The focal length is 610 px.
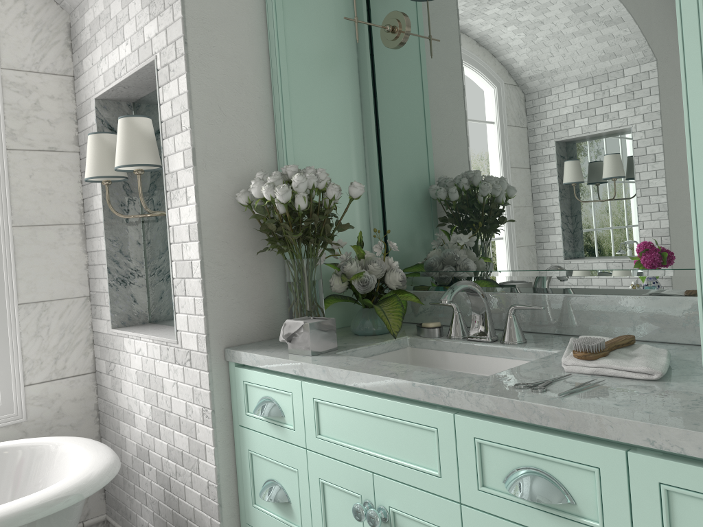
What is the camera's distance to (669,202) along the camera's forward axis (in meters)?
1.72

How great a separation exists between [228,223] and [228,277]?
0.66ft

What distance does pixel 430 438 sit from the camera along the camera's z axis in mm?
1488

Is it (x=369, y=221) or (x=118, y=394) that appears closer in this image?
(x=369, y=221)

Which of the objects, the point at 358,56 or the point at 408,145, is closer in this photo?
the point at 408,145

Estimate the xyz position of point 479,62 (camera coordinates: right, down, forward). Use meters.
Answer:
(0.46, -0.63, 2.17)

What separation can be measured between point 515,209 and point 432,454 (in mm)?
949

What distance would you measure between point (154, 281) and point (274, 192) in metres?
1.19

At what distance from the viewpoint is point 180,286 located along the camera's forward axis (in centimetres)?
229

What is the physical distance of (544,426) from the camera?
4.22ft

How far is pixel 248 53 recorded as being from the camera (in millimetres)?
2339

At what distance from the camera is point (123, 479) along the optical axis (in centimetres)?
286

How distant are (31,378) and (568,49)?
8.89 ft

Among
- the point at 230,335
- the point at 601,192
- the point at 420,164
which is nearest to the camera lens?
the point at 601,192

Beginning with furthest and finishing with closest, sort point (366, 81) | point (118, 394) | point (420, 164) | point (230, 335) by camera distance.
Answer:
point (118, 394), point (366, 81), point (420, 164), point (230, 335)

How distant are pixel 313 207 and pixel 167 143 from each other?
0.64 m

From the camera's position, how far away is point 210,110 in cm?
222

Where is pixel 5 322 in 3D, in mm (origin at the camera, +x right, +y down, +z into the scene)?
(-1604, 390, 2818)

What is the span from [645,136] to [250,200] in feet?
4.27

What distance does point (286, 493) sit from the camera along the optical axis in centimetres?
197

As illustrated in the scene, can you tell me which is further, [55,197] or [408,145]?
[55,197]

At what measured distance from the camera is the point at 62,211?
3.01 metres

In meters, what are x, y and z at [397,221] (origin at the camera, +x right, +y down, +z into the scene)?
(0.19, -0.07, 2.52)
